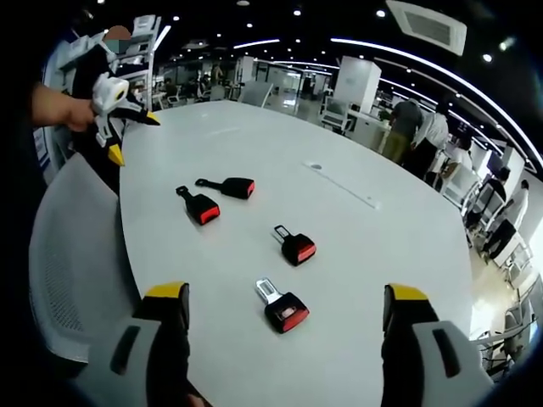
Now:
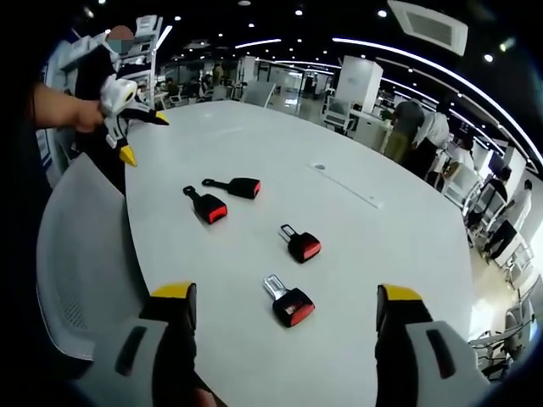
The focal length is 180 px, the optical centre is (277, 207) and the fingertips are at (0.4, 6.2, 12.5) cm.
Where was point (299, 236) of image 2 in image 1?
[293, 238]
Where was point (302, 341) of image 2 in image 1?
[296, 346]
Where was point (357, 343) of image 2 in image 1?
[354, 348]
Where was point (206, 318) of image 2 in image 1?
[199, 321]
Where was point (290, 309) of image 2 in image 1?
[283, 314]
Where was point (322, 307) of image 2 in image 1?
[317, 312]
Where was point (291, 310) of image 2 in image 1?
[283, 315]
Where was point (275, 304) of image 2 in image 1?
[267, 309]
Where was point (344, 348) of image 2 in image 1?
[339, 353]
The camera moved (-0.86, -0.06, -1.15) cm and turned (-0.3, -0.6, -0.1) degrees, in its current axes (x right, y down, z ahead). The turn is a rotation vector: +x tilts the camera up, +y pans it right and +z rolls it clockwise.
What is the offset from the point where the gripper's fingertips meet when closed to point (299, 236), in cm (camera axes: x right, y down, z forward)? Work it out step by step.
Match in image 1: (293, 238)
Lens distortion: small
Corrected for the turn = (293, 238) rotated by (0.3, 0.6, 0.1) degrees = (295, 237)
Shift in x = 295 - 299 = -4 px, too small to triangulate
Depth: about 32.8 cm
Right of the camera: about 4.0 cm
Down from the camera: about 5.5 cm
Offset = (right, down, depth) - fingertips = (4.0, 5.5, 32.8) - (0.4, 6.2, 12.5) = (3.6, -0.7, 20.3) cm
Between the fingers? no
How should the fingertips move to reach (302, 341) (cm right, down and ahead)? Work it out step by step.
Match in image 1: (296, 346)
Lens distortion: too large to triangulate
Depth: about 20.6 cm
Right of the camera: about 3.6 cm
Down from the camera: about 19.4 cm
Offset = (right, down, depth) - fingertips = (3.6, 19.4, 20.6) - (0.4, 6.2, 12.5) = (3.2, 13.2, 8.1) cm
Between the fingers? no
